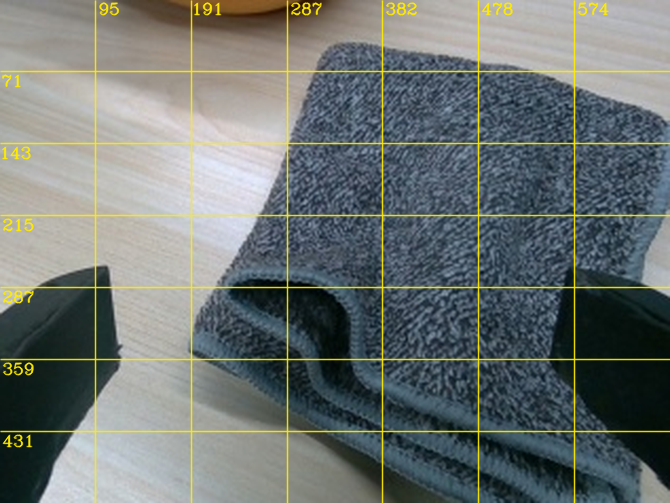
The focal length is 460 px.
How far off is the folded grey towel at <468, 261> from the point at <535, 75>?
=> I'd say 8.6 cm.
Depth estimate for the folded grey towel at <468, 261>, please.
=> I'd say 13.3 cm.
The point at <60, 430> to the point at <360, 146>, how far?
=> I'd say 13.5 cm.
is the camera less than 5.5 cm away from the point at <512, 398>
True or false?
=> False
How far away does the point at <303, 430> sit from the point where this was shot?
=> I'd estimate 14.5 cm.
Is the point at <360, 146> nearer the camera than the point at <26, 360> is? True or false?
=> False
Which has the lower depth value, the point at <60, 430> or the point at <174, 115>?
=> The point at <60, 430>, by the look of it.
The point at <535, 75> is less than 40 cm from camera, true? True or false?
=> True
